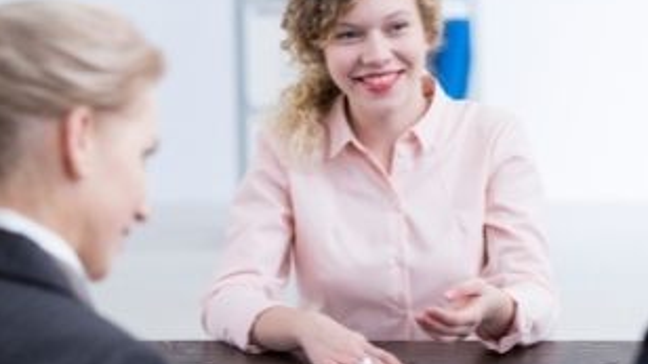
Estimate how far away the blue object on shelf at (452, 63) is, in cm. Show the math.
Opposite edges: (455, 17), (451, 96)
True size ≈ 23.7 cm
Size in the image = sqrt((455 - 451)^2 + (96 - 17)^2) = 79 px
Focal length ≈ 1900 px
Depth = focal length * true size / size in the image = 1900 * 23.7 / 79 = 570.0 cm
